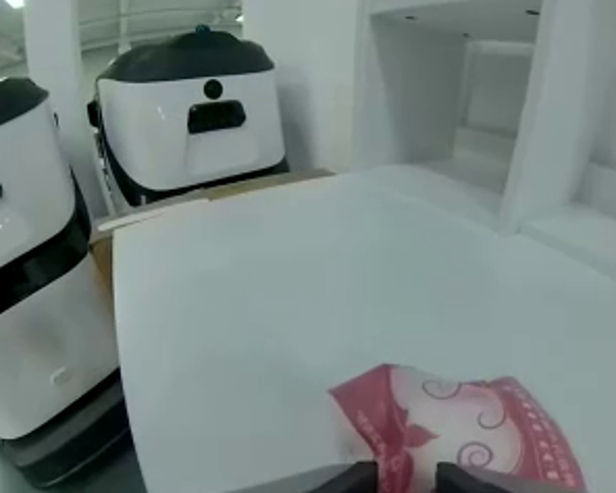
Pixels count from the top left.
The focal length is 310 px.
Question: is the point at (x=259, y=456) further away than 0.05 metres from cam
(a) Yes (b) No
Answer: (a)

Question: Which object, the point at (x=365, y=161) or the point at (x=406, y=429), has more distance to the camera?
(a) the point at (x=365, y=161) (b) the point at (x=406, y=429)
Answer: (a)

Question: Could you estimate how far the point at (x=556, y=175) is from the camera?
(a) 0.316 metres (b) 0.676 metres
Answer: (a)

Question: I want to know how far the point at (x=388, y=223) is from the camera.
(a) 0.337 metres (b) 0.563 metres (c) 0.202 metres
Answer: (a)

Question: what is distance of the point at (x=248, y=100) to the camera
(a) 0.962 metres (b) 0.680 metres
Answer: (a)

Question: Checking: how far is the point at (x=492, y=331) from my camera right now?
(a) 0.360 metres (b) 0.176 metres (c) 0.123 metres (d) 0.251 metres
Answer: (b)

